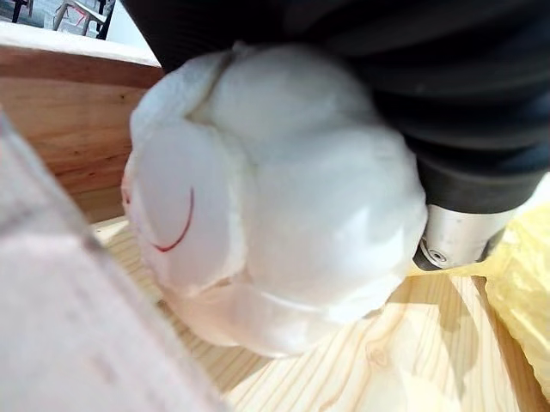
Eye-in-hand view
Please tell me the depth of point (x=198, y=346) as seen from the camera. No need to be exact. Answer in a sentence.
The depth of point (x=198, y=346) is 102 mm.
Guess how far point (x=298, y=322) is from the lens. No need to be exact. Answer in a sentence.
The range from the camera to point (x=298, y=322) is 61 mm.
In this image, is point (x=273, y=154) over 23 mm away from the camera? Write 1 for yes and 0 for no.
1
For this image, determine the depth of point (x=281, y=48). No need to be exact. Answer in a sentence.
The camera is separated from point (x=281, y=48) by 55 mm.
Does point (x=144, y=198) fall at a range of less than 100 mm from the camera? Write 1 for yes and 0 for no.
1
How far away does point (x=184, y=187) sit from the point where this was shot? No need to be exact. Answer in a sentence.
Along the camera's viewing axis, point (x=184, y=187) is 61 mm out.
